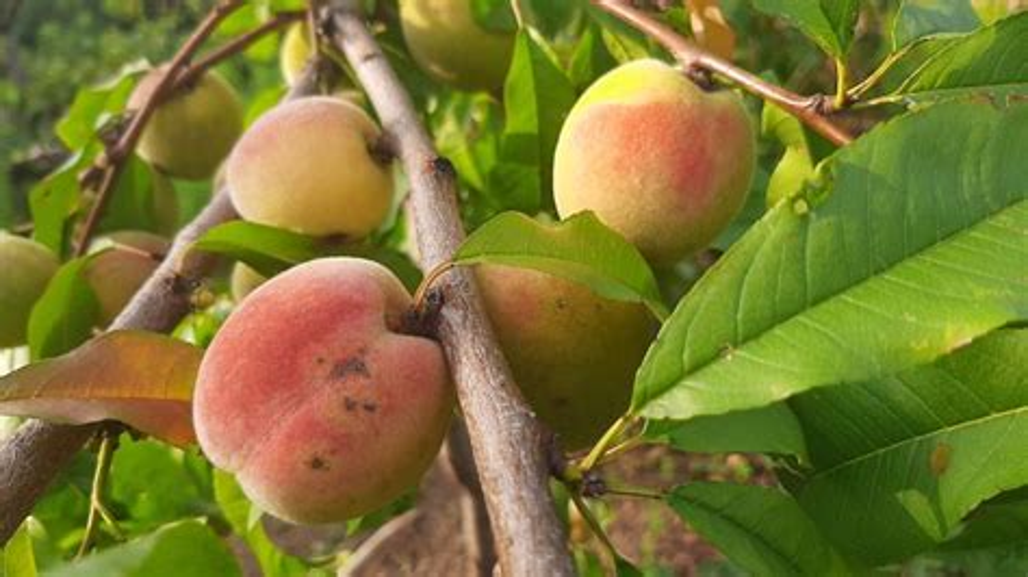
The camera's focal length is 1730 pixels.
Which is the more faraway one, the green leaf seen at [296, 250] or the spot at pixel [972, 61]? green leaf seen at [296, 250]
I'd like the distance from the camera to the narrow pointed leaf seen at [567, 254]. Report lengths in cm. 38.3
depth from camera for the peach seen at [324, 393]
Report lengths in cm. 38.3
What's the range from the camera to the spot at pixel [636, 107] in cm? 43.1
What's the camera depth reading for the spot at pixel [1018, 50] in cm? 40.9
How far does the spot at pixel [306, 387] lie from the point of view of this shot in cm? 38.5
